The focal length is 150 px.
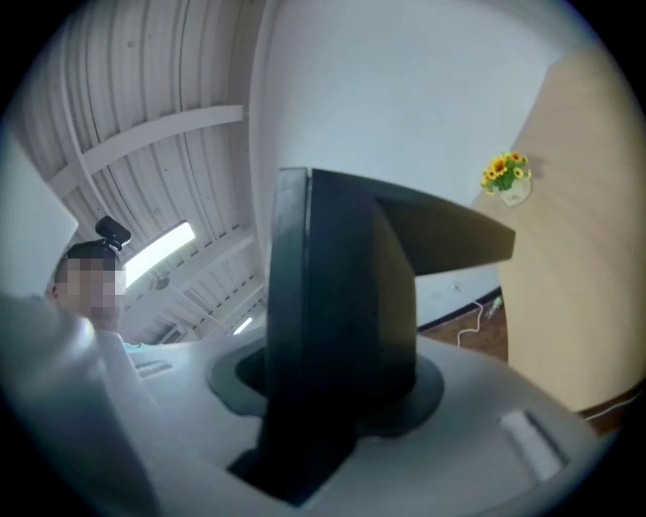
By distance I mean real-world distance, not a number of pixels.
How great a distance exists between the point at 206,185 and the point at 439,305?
8.340 ft

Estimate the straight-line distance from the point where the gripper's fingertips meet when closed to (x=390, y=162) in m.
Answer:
0.99

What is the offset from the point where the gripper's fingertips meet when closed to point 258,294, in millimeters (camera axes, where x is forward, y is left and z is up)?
(3804, 1757, -1026)

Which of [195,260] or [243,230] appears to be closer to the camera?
[195,260]

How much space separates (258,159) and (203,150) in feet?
1.80

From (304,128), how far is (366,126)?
462 mm

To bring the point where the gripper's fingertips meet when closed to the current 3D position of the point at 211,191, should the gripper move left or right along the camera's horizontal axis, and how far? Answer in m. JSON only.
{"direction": "left", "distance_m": 1.217}

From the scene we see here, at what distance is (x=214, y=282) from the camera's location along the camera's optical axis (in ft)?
7.35

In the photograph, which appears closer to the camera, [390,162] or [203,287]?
[390,162]

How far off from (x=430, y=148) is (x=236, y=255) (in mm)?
2764

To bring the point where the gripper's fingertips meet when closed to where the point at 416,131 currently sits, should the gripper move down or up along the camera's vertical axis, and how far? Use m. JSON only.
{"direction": "up", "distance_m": 0.699}

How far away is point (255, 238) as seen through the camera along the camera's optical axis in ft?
6.95

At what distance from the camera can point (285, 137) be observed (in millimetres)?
1025

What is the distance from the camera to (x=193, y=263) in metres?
1.57

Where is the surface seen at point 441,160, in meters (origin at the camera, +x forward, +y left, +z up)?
(0.608, -0.623, 0.502)

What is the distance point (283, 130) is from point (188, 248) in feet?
5.52

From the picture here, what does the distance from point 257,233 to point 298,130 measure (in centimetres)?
140.5

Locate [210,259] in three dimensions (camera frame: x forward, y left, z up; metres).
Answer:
(1.689, 1.444, -0.053)

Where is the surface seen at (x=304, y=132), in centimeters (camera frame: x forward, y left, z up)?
(92.7, 13.9, 88.4)

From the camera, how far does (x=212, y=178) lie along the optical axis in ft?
4.25

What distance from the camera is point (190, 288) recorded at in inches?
71.39

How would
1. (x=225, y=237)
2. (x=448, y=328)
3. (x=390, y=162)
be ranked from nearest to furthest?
(x=390, y=162)
(x=448, y=328)
(x=225, y=237)

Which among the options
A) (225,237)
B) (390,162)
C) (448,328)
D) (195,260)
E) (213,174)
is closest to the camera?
(390,162)

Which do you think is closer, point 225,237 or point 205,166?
point 205,166

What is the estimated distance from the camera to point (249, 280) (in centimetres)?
322.1

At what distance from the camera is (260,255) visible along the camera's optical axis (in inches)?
93.39

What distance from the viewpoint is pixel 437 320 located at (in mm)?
1210
